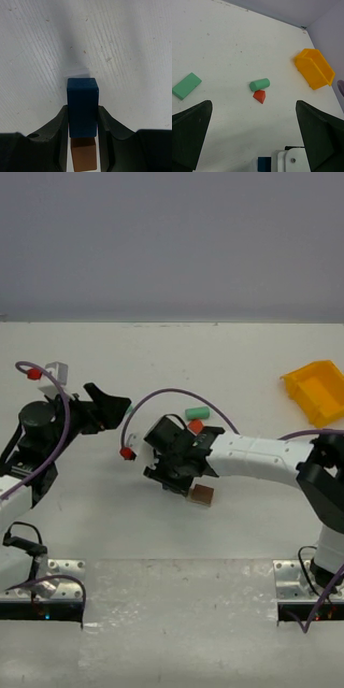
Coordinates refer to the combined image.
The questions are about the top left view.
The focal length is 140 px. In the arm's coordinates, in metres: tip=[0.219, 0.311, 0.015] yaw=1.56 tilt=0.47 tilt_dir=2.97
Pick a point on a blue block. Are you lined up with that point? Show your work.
Blue block: at (82, 104)
Spot straight below the gripper: (84, 105)
Offset right in the image ≈ -0.003 m
Offset up in the image ≈ 0.009 m
Image right, in the arm's axes = (cos(yaw), sin(yaw)) = (cos(1.56), sin(1.56)) = (0.011, 1.000)
Image up, in the arm's axes = (-sin(yaw), cos(yaw)) = (-1.000, 0.011)
Move = offset right × image right + offset up × image up = -0.003 × (0.011, 1.000) + 0.009 × (-1.000, 0.011) = (-0.009, -0.003) m
Target = tip + move = (0.219, 0.311) + (-0.009, -0.003) = (0.210, 0.308) m
Length of the move = √((-0.009)² + (-0.003)²) = 0.009 m
Lined up (within 0.02 m)? 0.009 < 0.02, so yes
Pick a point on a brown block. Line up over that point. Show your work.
Brown block: at (83, 157)
Spot straight below the gripper: (84, 105)
Offset right in the image ≈ -0.002 m
Offset up in the image ≈ -0.060 m
Image right, in the arm's axes = (cos(yaw), sin(yaw)) = (cos(1.56), sin(1.56)) = (0.011, 1.000)
Image up, in the arm's axes = (-sin(yaw), cos(yaw)) = (-1.000, 0.011)
Move = offset right × image right + offset up × image up = -0.002 × (0.011, 1.000) + (-0.060) × (-1.000, 0.011) = (0.060, -0.003) m
Target = tip + move = (0.219, 0.311) + (0.060, -0.003) = (0.279, 0.308) m
Length of the move = √(0.060² + (-0.003)²) = 0.060 m
Lined up already (within 0.02 m)? 0.060 ≥ 0.02, so no
